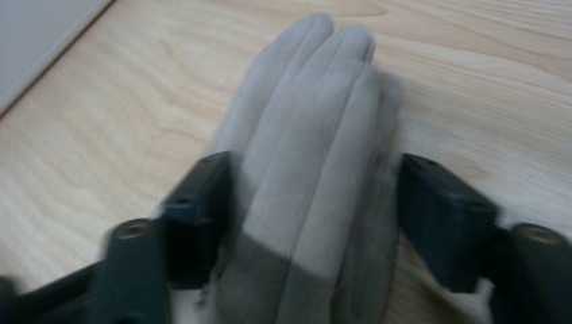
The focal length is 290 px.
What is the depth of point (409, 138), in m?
0.116
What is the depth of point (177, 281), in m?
0.072
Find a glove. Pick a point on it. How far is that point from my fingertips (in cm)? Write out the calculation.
Where the fingertips would meet: pixel (308, 178), depth: about 11.2 cm
Glove: pixel (306, 126), depth: about 8.6 cm
Forward = object depth - fingertip depth = 8.6 - 11.2 = -2.6 cm
Right of the fingertips: about -0.3 cm
Down from the fingertips: about -1.7 cm
Distance = sqrt(forward^2 + right^2 + down^2) = sqrt((-2.6)^2 + (-0.3)^2 + (-1.7)^2) = 3.1 cm
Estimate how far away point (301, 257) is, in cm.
7.4
